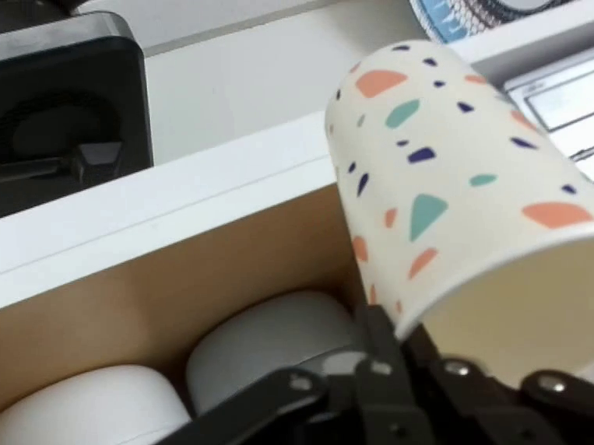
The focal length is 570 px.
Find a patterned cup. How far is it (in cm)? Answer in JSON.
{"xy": [462, 165], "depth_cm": 15.7}
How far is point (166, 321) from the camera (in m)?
0.426
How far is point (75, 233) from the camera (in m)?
0.314
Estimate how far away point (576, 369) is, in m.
0.186
